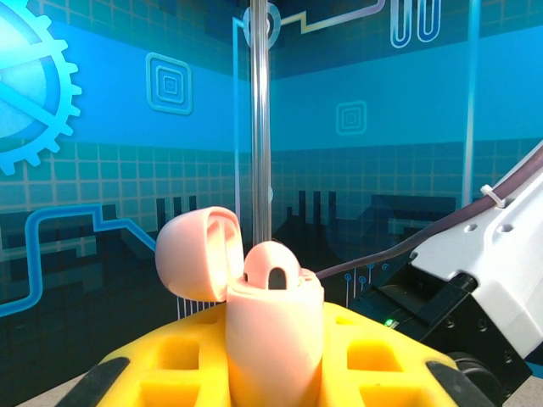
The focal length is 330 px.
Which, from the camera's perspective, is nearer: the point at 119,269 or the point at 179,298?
the point at 119,269

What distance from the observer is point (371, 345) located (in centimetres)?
6.8

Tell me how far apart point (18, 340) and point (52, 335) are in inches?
1.81

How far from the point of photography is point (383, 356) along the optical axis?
6.7 centimetres

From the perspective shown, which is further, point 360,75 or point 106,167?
point 360,75

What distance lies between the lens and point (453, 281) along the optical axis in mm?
169

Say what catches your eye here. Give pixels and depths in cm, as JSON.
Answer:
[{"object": "pale pink round charging case", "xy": [273, 331], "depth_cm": 5.8}]

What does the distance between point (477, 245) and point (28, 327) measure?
0.612 m

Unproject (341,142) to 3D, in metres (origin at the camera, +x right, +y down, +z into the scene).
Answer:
(0.167, -0.144, 0.789)

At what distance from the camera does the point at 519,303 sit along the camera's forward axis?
0.159m

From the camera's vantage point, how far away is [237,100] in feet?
2.811

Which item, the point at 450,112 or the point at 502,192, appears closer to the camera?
the point at 502,192

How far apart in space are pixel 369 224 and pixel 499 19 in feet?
1.498

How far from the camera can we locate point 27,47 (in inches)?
19.47

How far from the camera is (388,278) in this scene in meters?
0.204

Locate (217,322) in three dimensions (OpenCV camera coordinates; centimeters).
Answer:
(-1.2, 2.7, 7.4)

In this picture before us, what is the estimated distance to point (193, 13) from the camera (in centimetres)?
73.4

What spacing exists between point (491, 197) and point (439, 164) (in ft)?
1.712
